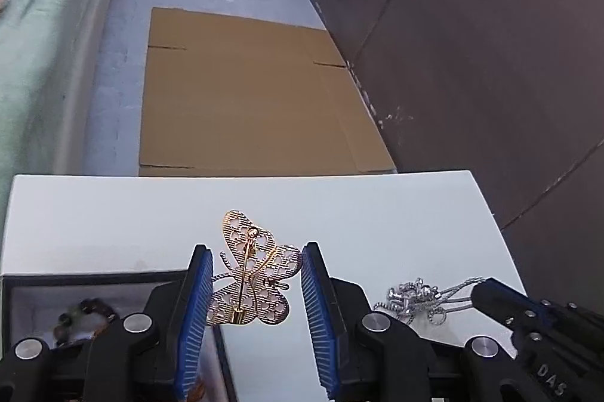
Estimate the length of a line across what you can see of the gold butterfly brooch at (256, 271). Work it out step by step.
Physical span ≈ 3.9 cm
Edges: (249, 323), (263, 228)
Span in the image = √((263 - 249)² + (323 - 228)²) = 96 px
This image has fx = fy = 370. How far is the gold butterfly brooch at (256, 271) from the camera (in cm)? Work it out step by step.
Depth = focal length · physical span / span in the image = 370 · 3.9 / 96 = 15.0 cm
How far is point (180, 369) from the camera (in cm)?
7.0
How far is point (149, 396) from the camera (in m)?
0.07
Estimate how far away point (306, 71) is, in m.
1.19
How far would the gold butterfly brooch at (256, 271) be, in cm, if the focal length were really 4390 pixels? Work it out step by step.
Depth = focal length · physical span / span in the image = 4390 · 3.9 / 96 = 178.3 cm
